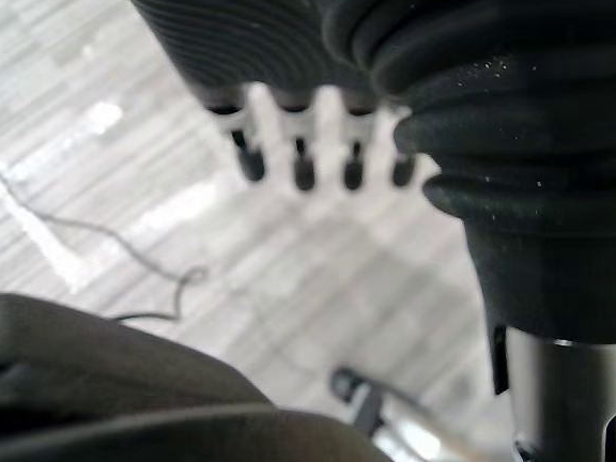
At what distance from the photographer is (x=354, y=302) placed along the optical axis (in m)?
0.57

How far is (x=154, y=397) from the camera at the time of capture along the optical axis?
6.3cm

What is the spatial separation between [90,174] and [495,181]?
77.4cm

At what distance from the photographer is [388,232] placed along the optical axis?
606 millimetres

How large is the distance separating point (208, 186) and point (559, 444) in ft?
2.11

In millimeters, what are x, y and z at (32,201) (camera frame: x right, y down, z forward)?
(-539, -56, 656)

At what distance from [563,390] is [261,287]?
538mm

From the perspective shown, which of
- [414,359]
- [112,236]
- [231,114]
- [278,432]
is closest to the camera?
[278,432]

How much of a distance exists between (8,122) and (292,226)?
649mm

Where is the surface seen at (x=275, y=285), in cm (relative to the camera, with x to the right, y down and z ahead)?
(-5.9, 9.8, 58.6)

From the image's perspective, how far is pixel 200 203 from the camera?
639 mm

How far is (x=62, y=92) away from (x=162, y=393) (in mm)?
894

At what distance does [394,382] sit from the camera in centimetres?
53.3

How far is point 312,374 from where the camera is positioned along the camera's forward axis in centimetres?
54.1

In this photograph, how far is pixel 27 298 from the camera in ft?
0.27

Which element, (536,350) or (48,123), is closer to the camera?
(536,350)

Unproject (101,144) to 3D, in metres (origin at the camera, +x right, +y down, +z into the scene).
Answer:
(-0.421, -0.174, 0.688)

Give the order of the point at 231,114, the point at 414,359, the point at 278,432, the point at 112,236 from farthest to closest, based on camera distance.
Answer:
the point at 112,236
the point at 414,359
the point at 231,114
the point at 278,432

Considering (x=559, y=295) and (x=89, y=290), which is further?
(x=89, y=290)

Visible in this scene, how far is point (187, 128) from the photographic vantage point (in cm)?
69.1

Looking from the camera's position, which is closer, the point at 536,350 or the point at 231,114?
the point at 536,350

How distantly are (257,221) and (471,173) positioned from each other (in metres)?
0.57

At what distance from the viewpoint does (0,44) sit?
780 millimetres
